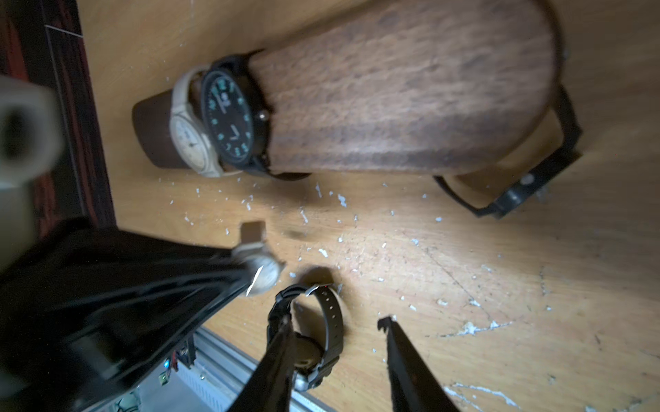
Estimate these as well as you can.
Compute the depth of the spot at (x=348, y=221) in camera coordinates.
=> 7.2 inches
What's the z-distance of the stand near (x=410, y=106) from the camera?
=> 2.8 inches
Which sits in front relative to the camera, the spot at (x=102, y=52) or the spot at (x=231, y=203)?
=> The spot at (x=231, y=203)
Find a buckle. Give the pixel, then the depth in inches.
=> (x=311, y=290), 7.4 inches
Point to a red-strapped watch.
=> Not in this picture
